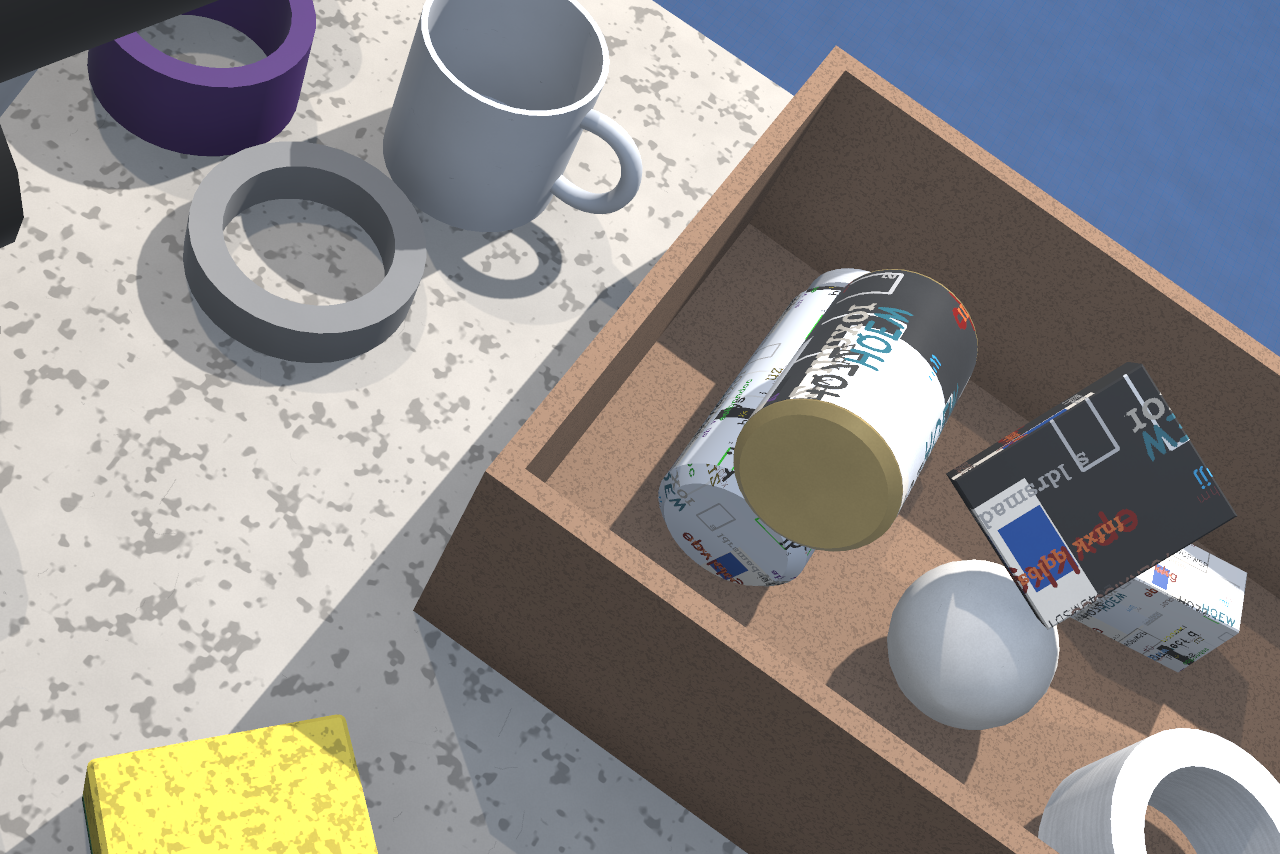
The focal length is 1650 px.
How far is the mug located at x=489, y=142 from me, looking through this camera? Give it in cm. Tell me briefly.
Depth: 73.9 centimetres.

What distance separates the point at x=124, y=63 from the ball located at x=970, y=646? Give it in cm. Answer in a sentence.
I'd say 44.2 centimetres.

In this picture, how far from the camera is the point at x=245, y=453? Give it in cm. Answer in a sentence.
It's about 69.3 centimetres away.

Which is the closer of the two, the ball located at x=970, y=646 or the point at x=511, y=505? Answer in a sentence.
The point at x=511, y=505 is nearer the lens.

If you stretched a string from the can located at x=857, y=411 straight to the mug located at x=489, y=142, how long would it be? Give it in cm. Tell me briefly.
23.7 centimetres or so.

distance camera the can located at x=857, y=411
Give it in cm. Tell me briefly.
Around 59.7 centimetres.

